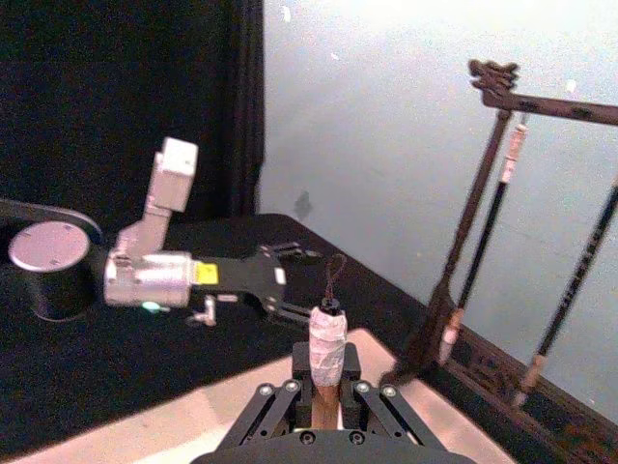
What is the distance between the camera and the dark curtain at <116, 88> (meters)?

Close to 0.784 m.

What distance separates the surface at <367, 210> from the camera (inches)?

Around 28.8 in.

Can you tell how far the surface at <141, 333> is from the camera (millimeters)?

About 504 mm.

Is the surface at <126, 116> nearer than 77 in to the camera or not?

Yes.

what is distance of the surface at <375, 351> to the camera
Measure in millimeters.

Roughly 517 mm.

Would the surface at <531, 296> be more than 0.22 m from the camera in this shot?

Yes.

